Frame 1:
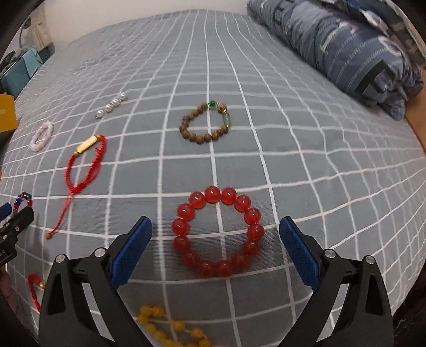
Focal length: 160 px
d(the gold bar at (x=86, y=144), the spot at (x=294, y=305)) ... 26.4 centimeters
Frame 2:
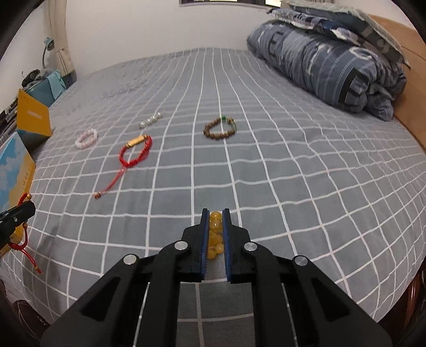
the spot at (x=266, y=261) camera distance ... 6.1 centimeters
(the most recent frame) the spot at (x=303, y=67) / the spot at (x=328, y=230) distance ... 57.5 centimeters
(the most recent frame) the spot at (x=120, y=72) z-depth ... 74.4 centimeters
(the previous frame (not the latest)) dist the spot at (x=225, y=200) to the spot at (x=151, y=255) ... 7.5 centimeters
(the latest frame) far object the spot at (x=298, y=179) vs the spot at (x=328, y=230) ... The spot at (x=298, y=179)
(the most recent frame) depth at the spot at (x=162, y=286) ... 4.6 centimeters
